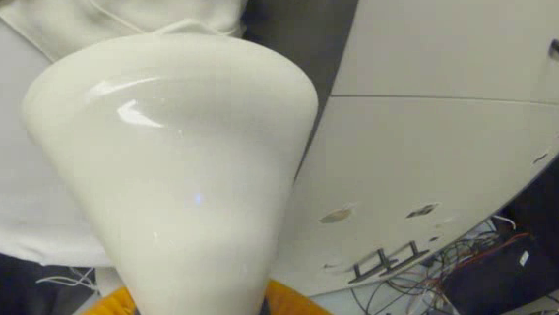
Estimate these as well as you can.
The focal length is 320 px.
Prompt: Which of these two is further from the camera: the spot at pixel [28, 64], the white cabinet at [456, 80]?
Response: The white cabinet at [456, 80]

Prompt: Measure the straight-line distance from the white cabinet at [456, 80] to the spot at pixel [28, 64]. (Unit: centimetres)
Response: 24.9 centimetres

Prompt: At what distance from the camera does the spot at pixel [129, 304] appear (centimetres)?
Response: 11.1 centimetres

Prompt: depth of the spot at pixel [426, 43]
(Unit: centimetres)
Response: 14.7 centimetres

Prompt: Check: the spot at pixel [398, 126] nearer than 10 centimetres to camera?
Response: No

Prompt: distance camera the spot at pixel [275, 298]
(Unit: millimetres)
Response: 127 millimetres

